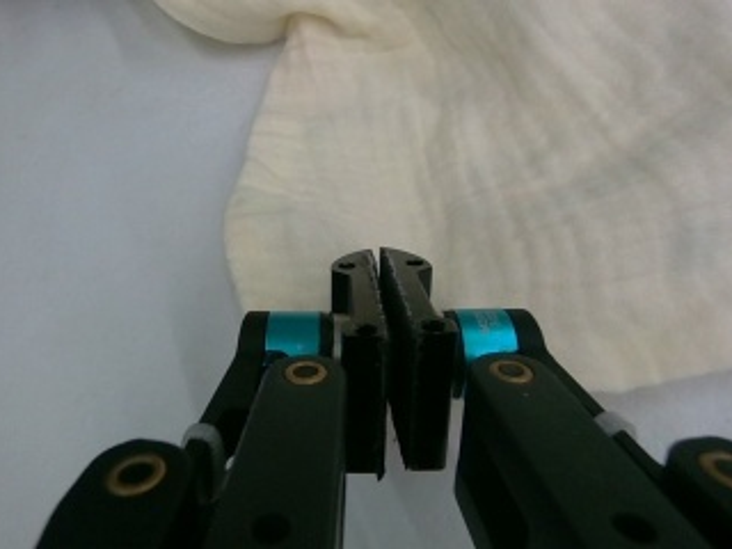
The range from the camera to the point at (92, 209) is 16.6 centimetres.
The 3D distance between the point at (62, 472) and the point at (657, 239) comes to 17.1 centimetres.
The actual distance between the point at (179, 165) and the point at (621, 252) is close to 14.0 centimetres.
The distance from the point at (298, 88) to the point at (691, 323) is 13.9 centimetres.
